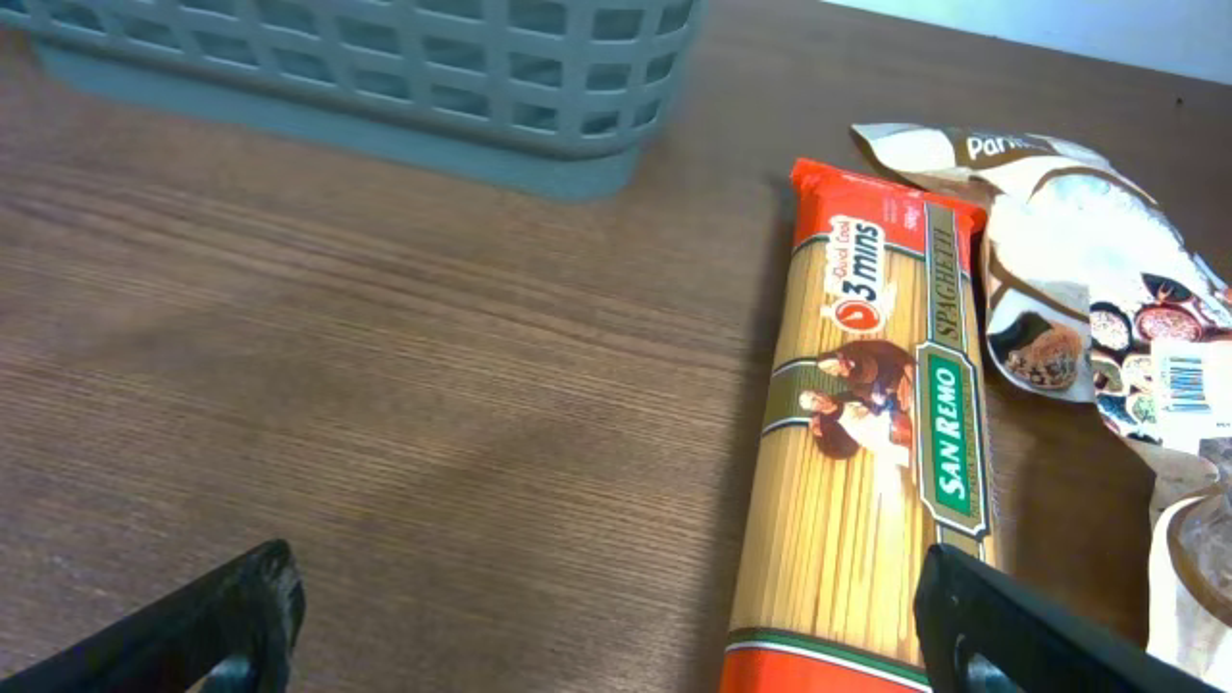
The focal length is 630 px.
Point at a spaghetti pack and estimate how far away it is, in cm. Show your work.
Position in the image: (871, 482)
Endpoints: (763, 426), (984, 457)
Size in the image = sqrt((984 - 763)^2 + (457 - 426)^2) = 223 px
Real size ≈ 7.8 cm
Distance = focal length * real size / size in the image = 630 * 7.8 / 223 = 22.0 cm
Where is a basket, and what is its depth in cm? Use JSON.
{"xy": [507, 93], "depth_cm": 26.8}
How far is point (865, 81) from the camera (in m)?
0.451
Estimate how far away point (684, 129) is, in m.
0.383
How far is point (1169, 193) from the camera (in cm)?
40.8
